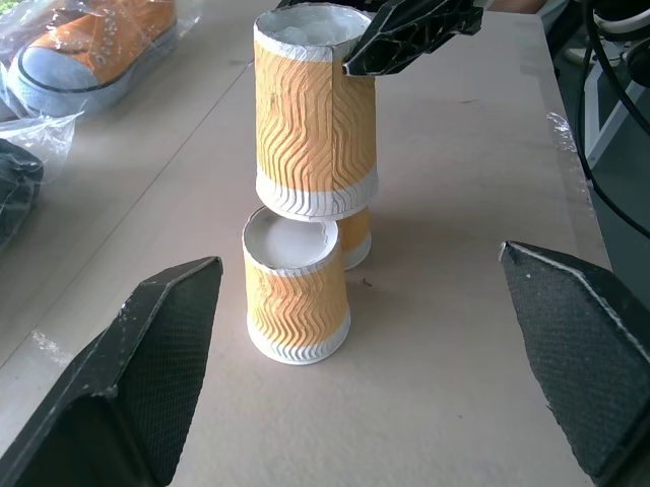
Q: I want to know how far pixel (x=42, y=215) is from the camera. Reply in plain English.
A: Pixel (x=42, y=215) sits about 327 millimeters away.
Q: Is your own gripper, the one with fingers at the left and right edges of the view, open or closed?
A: It's open.
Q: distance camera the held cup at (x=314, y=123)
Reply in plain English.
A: About 176 millimeters from the camera.
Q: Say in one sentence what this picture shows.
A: A black gripper holds an orange and white paper cup over other similar cups on a table, while your own two black fingers show at the sides.
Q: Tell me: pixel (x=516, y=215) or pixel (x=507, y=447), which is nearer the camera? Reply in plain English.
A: Pixel (x=507, y=447), by the look of it.
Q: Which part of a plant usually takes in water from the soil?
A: The roots
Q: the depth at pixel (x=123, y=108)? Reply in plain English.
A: I'd estimate 432 millimeters.
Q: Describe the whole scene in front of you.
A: Several orange paper cups with white rims and bases are on a grey-brown tabletop, and one of them is held above the others by a black gripper coming in from the top. An orange and blue-grey item in clear plastic lies at the upper left, with a dark object below it. Two black gripper fingers frame the view at the left and right, and dark cables hang past the table's edge on the right.
